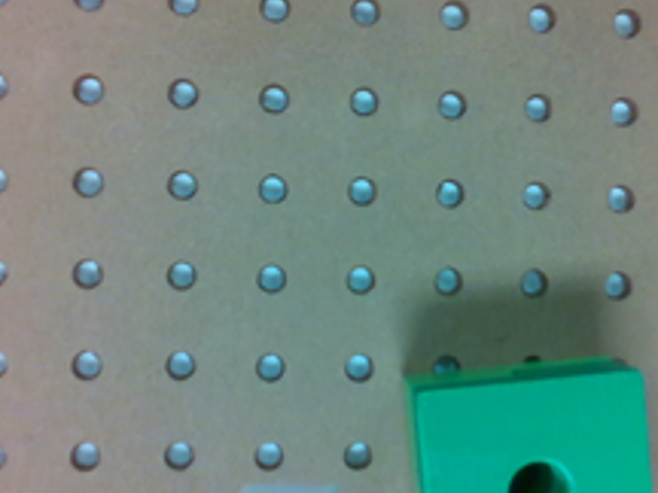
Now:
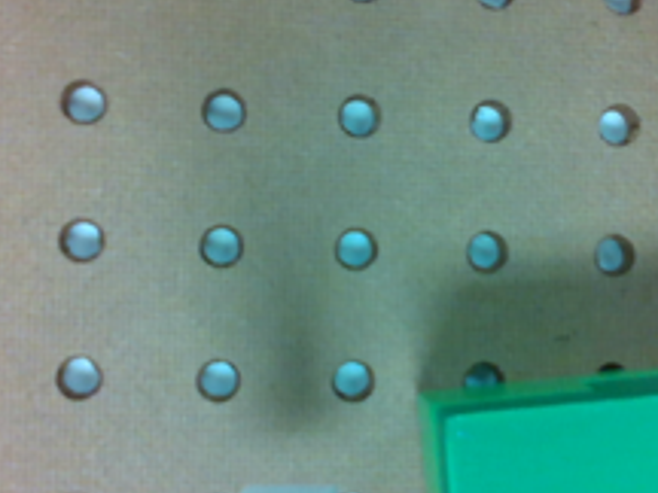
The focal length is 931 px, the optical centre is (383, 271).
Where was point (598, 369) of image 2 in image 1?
[523, 360]
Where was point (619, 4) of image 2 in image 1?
[537, 113]
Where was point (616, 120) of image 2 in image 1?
[536, 191]
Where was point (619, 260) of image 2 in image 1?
[539, 285]
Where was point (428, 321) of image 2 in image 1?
[408, 327]
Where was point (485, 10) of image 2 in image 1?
[446, 120]
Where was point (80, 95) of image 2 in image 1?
[180, 180]
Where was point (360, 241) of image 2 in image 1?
[364, 274]
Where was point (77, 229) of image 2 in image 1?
[178, 268]
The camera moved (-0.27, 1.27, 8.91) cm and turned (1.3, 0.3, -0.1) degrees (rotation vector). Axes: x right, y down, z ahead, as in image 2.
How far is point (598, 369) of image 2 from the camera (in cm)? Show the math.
Same point in image 1: (523, 360)
Lens distortion: small
Corrected for the turn = (523, 360) rotated by (-1.3, -0.3, 0.1) degrees = (518, 382)
Parallax in x = 518 - 598 = -80 px
Pixels from centre = 518 - 383 = 135 px
Depth = (focal length * move right - pixels from centre * move ahead) / parallax = (931 * (-0.27) - 135 * 8.91) / (-80) = (-251.37 - 1202.85) / (-80) = -1454.22 / (-80) = 18.2 cm
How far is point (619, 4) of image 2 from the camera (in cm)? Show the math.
Same point in image 1: (537, 113)
Lens distortion: small
Corrected for the turn = (537, 113) rotated by (-1.3, -0.3, 0.1) degrees = (532, 135)
Parallax in y = 135 - 4 = 131 px
Pixels from centre = 135 - 271 = -136 px
Depth = (focal length * move down - pixels from centre * move ahead) / parallax = (931 * 1.27 - (-136) * 8.91) / 131 = (1182.37 - (-1211.76)) / 131 = 2394.13 / 131 = 18.3 cm
